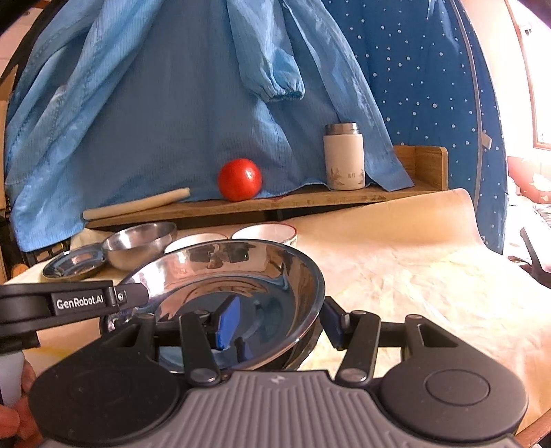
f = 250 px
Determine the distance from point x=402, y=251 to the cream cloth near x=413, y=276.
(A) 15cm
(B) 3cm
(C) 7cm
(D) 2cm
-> (C)
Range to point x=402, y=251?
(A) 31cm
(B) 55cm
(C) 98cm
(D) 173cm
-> (A)
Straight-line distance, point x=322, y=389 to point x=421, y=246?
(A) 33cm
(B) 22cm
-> (A)
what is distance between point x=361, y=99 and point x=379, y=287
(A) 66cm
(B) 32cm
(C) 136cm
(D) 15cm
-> (B)
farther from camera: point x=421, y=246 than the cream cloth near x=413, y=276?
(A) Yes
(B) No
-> (A)
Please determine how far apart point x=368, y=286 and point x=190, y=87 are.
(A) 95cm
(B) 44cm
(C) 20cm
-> (B)
